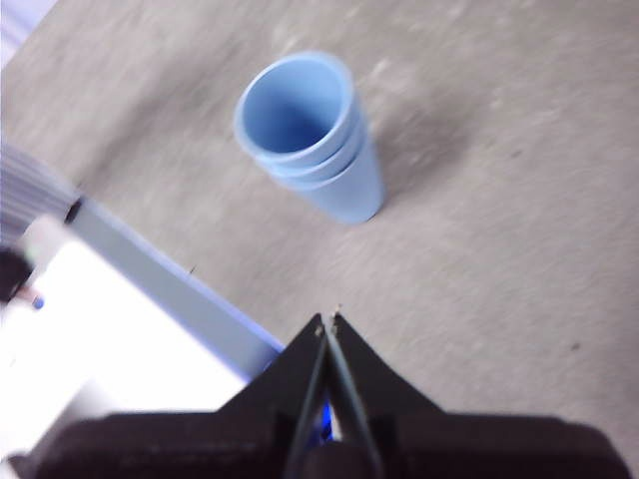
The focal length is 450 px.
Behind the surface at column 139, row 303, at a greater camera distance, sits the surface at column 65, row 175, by ten centimetres.
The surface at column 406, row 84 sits forty-five centimetres from the camera.
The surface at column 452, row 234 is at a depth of thirty-eight centimetres.
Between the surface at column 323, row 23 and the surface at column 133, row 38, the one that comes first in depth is the surface at column 323, row 23.
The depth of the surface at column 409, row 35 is forty-seven centimetres.
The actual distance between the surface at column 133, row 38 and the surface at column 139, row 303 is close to thirty-nine centimetres.
